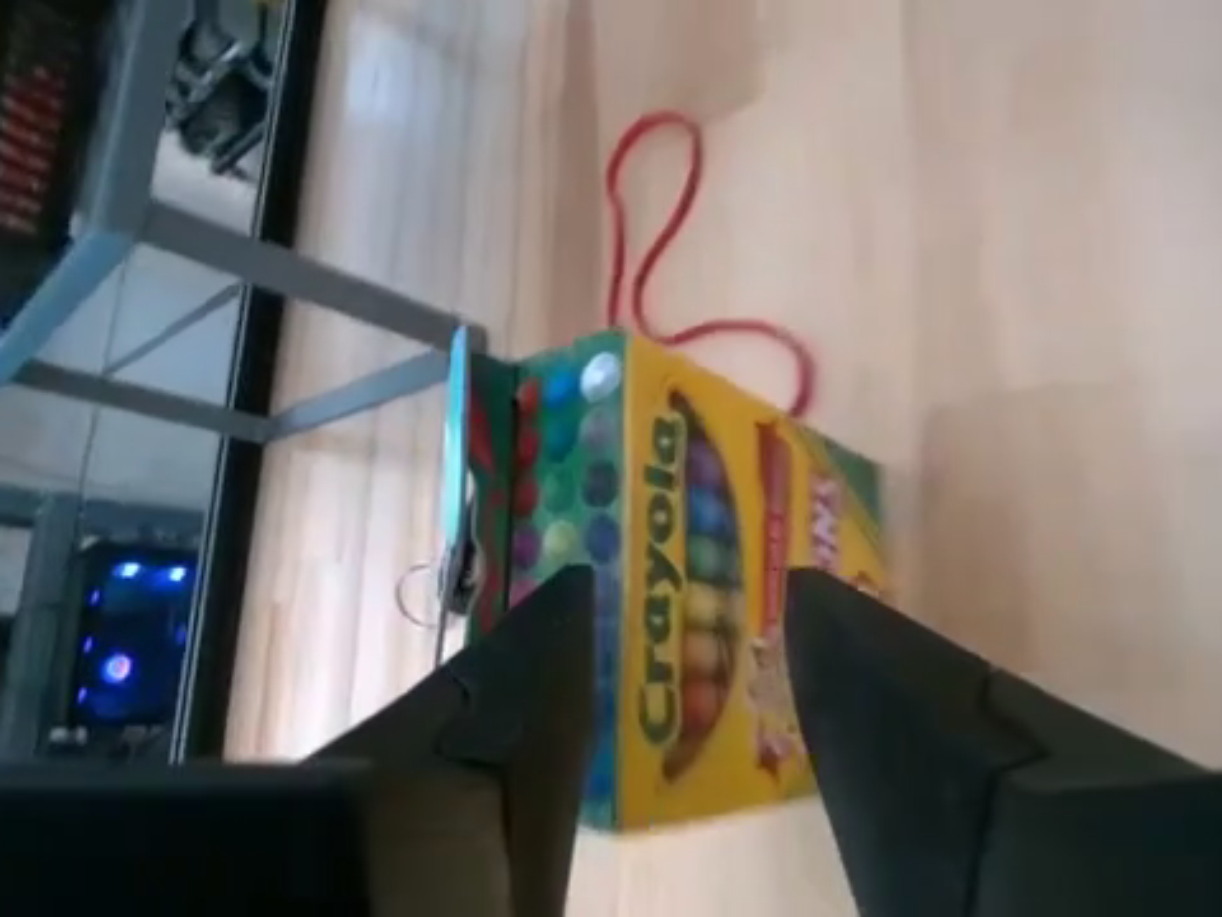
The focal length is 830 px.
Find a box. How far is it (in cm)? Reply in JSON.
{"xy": [683, 492], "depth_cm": 12.6}
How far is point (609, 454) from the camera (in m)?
0.118
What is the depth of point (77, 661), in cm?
206.6
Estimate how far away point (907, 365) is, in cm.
19.3
